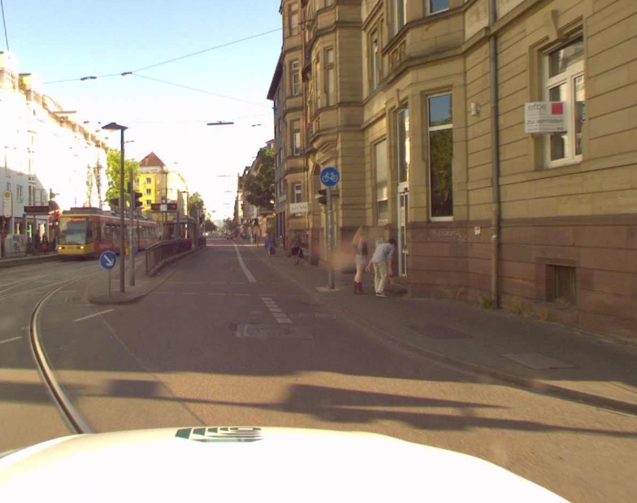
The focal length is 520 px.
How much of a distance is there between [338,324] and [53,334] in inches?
180

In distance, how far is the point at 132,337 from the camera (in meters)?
6.78

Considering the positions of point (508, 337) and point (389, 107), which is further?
point (389, 107)

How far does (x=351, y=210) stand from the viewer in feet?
67.4

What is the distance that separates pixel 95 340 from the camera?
253 inches

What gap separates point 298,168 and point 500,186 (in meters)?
23.5

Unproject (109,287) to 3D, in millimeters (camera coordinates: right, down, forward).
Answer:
(-5668, 970, 13350)

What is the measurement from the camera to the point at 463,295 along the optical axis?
12348 millimetres

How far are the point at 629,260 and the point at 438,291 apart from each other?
4883 mm

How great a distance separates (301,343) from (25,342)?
11.9 ft

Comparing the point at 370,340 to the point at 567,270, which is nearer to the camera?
the point at 370,340

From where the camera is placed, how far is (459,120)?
1237cm

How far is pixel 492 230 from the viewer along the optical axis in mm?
11154

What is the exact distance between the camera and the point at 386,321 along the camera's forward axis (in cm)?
922

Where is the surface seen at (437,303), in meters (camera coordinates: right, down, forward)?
(2.30, 1.04, 11.63)

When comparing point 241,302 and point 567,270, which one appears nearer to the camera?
point 567,270

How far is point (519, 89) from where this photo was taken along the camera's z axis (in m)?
10.5

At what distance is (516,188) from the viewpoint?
10709 mm

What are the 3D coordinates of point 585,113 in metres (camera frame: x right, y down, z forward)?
(3.86, -2.07, 8.81)

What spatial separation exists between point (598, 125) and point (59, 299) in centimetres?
1018

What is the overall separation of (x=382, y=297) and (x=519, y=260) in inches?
130

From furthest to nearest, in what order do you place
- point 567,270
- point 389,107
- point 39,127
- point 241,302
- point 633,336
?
point 39,127
point 389,107
point 241,302
point 567,270
point 633,336

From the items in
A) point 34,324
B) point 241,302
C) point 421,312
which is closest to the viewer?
point 34,324
